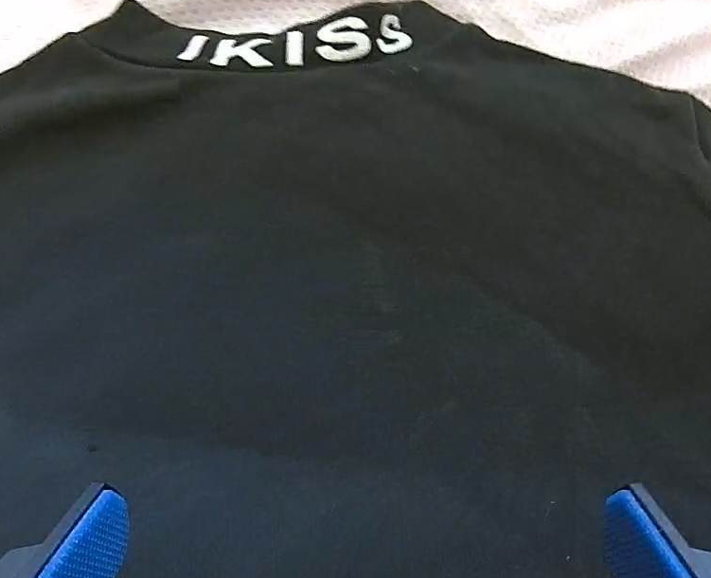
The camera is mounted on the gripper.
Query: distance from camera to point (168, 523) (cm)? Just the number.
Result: 12.5
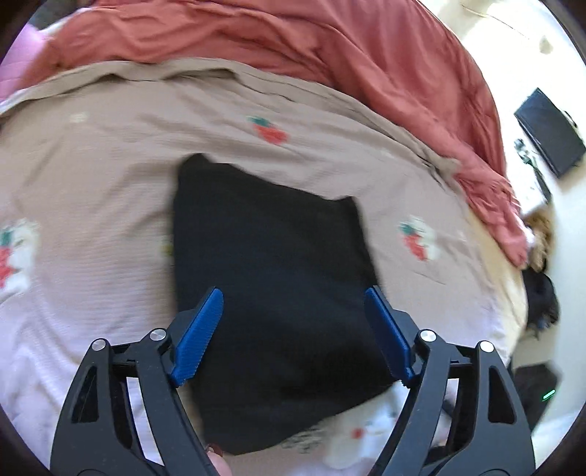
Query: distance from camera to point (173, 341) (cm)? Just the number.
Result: 6.9
